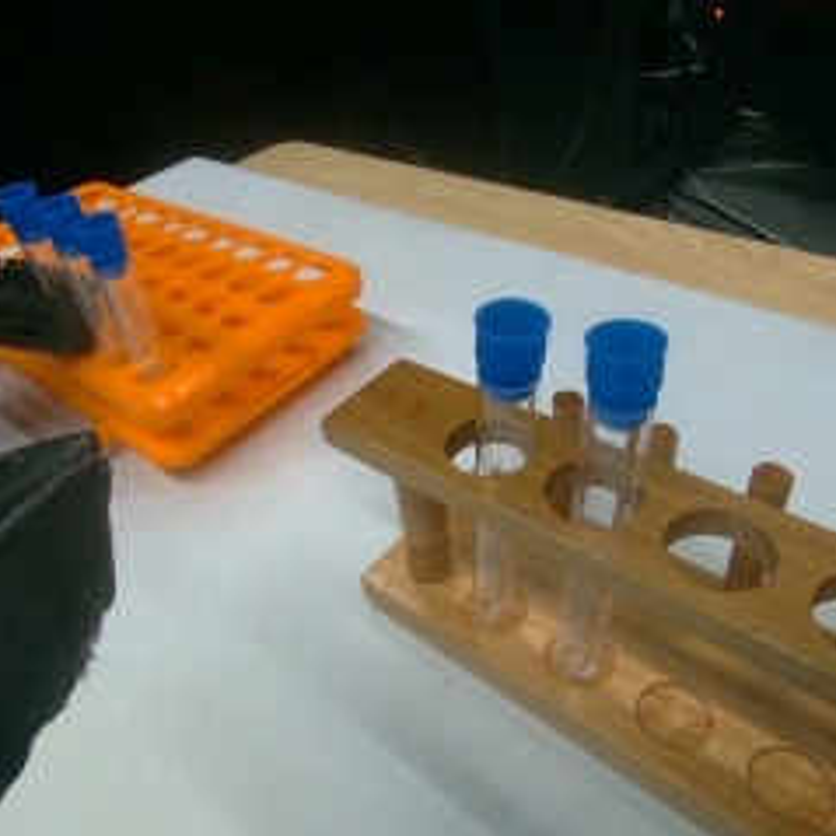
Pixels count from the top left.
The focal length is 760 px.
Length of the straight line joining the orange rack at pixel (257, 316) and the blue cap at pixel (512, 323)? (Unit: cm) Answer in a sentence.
From the orange rack at pixel (257, 316) to the blue cap at pixel (512, 323) it is 18.8 centimeters.
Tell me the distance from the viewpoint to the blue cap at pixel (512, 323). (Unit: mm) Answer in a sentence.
The range from the camera to the blue cap at pixel (512, 323) is 167 millimeters.
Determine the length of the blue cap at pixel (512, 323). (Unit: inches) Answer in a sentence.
The maximum extent of the blue cap at pixel (512, 323) is roughly 0.9 inches.
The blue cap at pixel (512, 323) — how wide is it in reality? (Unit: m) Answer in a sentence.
Measured across, the blue cap at pixel (512, 323) comes to 0.014 meters.
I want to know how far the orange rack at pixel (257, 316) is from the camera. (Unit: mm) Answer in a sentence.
The orange rack at pixel (257, 316) appears at a camera distance of 332 millimeters.
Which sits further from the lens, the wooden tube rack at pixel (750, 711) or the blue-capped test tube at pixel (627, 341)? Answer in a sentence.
Of the blue-capped test tube at pixel (627, 341) and the wooden tube rack at pixel (750, 711), the one with the larger depth is the wooden tube rack.
